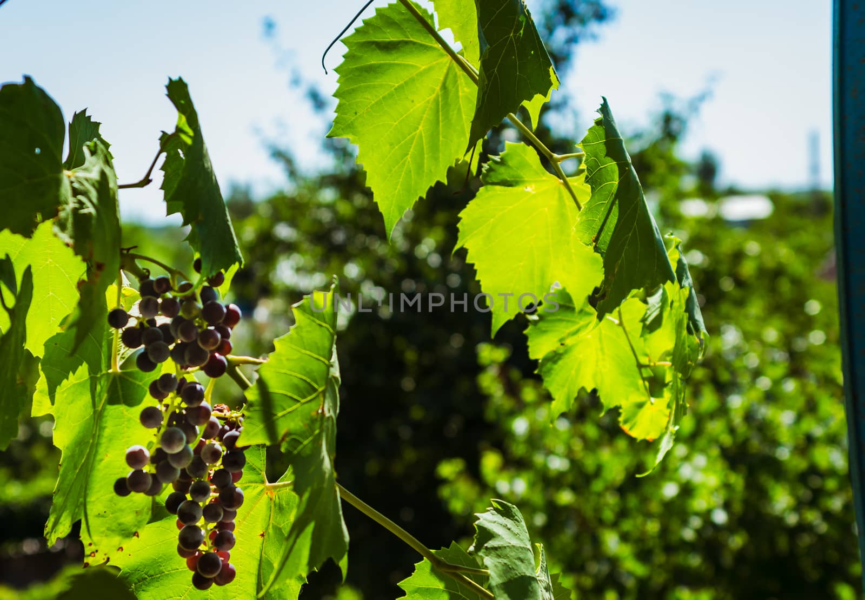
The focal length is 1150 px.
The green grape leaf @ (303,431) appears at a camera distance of 22.5 inches.
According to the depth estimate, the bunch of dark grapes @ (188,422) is 23.8 inches from the camera.
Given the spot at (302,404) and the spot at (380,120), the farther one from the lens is the spot at (380,120).
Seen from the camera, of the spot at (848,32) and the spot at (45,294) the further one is the spot at (848,32).
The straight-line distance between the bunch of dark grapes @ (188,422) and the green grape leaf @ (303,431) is 2.8 inches.
